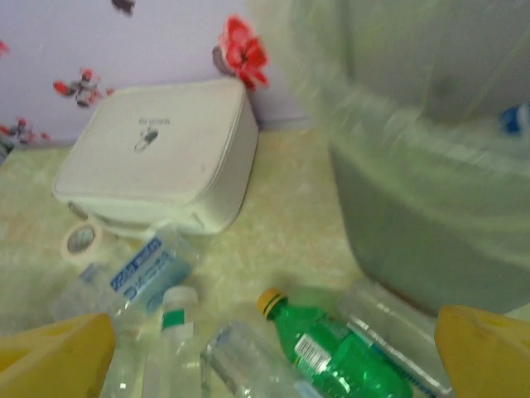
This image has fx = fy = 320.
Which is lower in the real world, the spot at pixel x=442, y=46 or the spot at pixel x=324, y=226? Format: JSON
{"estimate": "spot at pixel x=324, y=226"}
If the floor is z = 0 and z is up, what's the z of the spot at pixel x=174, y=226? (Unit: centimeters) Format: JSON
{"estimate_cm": 4.5}
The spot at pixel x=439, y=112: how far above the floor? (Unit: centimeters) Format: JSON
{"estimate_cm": 8.5}
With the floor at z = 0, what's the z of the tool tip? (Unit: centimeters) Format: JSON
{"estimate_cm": 28.0}
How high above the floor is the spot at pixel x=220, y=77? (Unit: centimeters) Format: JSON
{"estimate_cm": 8.4}
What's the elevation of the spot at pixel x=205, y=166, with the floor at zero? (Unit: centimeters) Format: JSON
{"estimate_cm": 9.4}
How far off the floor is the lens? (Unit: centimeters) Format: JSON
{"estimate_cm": 37.6}
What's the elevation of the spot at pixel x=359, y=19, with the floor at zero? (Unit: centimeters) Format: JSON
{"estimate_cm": 23.0}
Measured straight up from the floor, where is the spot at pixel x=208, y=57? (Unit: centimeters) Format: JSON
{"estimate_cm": 12.1}
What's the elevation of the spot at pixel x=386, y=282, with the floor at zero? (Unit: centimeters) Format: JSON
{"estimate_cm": 5.1}
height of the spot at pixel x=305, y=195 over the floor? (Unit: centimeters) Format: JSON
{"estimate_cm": 0.0}
